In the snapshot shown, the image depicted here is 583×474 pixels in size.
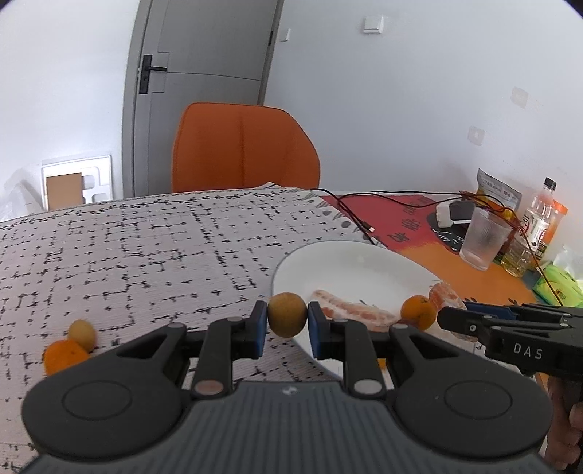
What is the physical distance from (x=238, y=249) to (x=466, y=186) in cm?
73.1

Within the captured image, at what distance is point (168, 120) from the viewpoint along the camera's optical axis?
134.9 cm

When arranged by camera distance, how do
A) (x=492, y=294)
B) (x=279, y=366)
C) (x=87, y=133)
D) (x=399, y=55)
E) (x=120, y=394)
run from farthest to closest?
1. (x=87, y=133)
2. (x=399, y=55)
3. (x=492, y=294)
4. (x=279, y=366)
5. (x=120, y=394)

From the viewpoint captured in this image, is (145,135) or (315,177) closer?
(315,177)

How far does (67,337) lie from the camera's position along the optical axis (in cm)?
16.2

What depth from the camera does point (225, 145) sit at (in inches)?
27.61

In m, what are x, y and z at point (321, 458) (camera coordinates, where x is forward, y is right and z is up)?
(0.038, 0.006, -0.039)

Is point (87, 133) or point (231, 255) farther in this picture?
point (87, 133)

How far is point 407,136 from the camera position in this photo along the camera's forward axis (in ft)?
2.771

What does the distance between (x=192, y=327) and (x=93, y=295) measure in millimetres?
108

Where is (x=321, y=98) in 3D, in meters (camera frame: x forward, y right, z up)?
(1.169, 0.156, 0.698)

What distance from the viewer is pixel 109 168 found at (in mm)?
1272

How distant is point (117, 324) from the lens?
0.196m

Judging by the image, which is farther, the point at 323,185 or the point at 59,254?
the point at 323,185

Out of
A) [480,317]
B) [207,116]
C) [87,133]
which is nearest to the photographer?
[480,317]

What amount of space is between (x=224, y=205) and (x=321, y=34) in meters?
1.208

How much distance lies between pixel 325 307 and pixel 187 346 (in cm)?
17.2

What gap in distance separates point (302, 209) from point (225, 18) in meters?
1.506

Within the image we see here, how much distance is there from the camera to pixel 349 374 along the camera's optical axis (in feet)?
0.214

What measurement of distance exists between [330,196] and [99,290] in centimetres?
48.5

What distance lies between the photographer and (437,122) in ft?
2.394

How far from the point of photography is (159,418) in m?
0.045

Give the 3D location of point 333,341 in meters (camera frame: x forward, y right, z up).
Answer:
(0.095, 0.017, -0.036)
